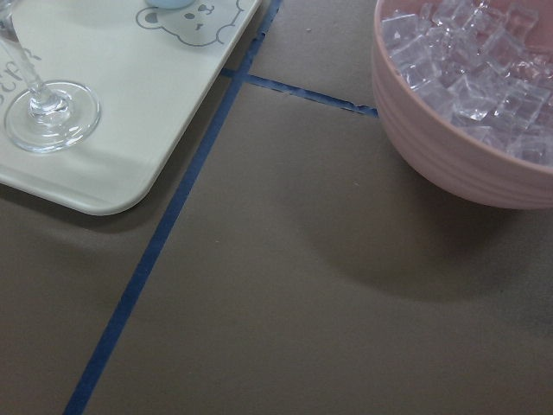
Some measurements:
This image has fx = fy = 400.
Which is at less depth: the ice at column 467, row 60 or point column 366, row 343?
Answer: The closer one is point column 366, row 343.
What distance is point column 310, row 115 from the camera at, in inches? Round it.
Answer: It's 13 in away.
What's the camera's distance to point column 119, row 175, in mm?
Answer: Point column 119, row 175 sits about 291 mm away.
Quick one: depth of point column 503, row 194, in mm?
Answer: It's roughly 229 mm from the lens.
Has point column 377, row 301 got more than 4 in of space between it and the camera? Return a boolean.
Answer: true
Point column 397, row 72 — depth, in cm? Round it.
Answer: Approximately 22 cm.
